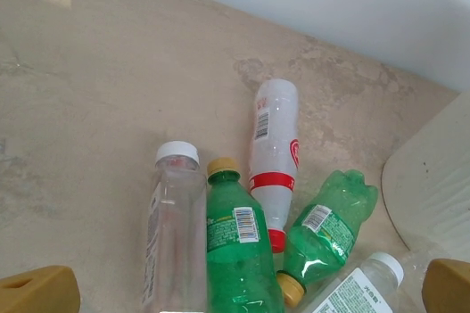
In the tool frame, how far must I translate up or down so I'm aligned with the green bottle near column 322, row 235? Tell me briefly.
The gripper should go 14.5 cm down.
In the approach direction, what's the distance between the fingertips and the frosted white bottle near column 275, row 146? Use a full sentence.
To be level with the frosted white bottle near column 275, row 146, the gripper must still advance 27.1 cm.
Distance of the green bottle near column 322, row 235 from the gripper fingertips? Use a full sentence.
The distance separating the green bottle near column 322, row 235 from the fingertips is 25.2 cm.
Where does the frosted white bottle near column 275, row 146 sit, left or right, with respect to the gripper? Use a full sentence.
With respect to the fingers, the frosted white bottle near column 275, row 146 is located on the right.
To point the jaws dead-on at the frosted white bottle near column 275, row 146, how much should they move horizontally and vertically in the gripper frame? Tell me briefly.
The gripper should go 3.0 cm right and 8.9 cm down.
